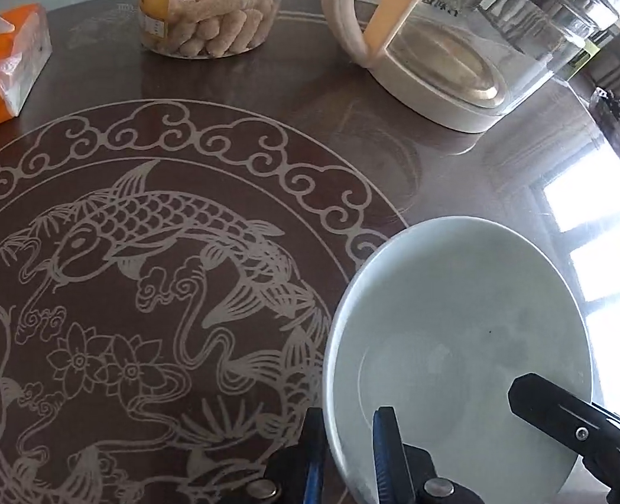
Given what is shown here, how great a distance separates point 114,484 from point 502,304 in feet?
0.60

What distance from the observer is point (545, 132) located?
1.130 feet

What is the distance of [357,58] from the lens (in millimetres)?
256

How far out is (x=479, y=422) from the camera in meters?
0.13

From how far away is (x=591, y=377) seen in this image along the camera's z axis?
0.342 ft

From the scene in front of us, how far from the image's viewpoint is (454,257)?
0.13m

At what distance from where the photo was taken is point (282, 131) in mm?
220

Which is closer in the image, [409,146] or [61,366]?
[61,366]

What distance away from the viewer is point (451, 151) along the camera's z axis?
262mm

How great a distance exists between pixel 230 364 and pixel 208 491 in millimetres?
58

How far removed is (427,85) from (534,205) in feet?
0.45

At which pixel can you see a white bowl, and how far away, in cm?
[456, 351], 13.7 cm

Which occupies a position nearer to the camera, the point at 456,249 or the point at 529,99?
the point at 456,249

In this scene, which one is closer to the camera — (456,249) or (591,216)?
(456,249)

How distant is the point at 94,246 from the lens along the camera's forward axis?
0.16 metres

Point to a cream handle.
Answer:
(408,0)

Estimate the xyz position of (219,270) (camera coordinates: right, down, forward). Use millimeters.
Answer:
(-44, 8, 172)

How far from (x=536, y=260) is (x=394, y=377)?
0.07m

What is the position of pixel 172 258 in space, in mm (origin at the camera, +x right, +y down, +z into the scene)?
(-66, 1, 168)
